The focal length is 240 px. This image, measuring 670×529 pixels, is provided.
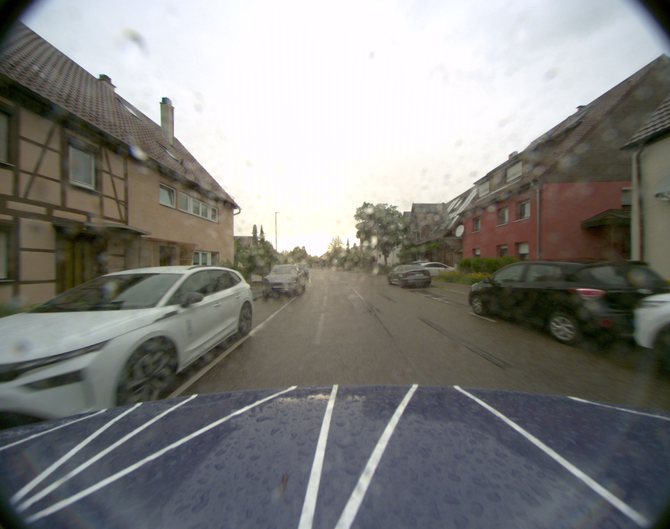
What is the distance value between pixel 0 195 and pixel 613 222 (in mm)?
20676

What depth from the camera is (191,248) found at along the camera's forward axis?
11044 mm

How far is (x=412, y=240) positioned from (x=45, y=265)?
35541 millimetres

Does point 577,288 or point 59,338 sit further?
point 577,288

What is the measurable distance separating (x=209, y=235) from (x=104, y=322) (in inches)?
472

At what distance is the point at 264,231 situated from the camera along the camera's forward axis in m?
74.3

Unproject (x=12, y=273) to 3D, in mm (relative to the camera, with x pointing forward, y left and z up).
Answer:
(5622, 7733, -155)

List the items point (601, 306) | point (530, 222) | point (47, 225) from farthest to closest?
point (530, 222)
point (47, 225)
point (601, 306)

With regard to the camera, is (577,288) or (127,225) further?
(127,225)

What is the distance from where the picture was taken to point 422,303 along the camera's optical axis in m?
9.46

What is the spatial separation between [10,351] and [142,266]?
8570 mm

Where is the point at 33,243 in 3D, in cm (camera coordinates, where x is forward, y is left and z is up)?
(603, 777, 60)

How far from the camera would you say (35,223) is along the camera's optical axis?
6081 millimetres

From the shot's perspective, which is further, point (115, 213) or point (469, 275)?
point (469, 275)

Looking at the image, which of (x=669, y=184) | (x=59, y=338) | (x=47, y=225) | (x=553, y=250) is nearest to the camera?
(x=59, y=338)

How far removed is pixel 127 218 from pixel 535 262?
61.1ft

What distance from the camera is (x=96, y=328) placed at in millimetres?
2562

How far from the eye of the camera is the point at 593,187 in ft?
38.3

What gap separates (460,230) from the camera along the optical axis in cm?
2007

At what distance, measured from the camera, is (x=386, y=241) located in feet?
117

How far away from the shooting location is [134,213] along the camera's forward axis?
8.88 m

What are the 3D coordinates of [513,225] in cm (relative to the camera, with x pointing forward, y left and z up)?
(1402, -1058, 248)

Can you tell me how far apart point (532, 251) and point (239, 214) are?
18.0m
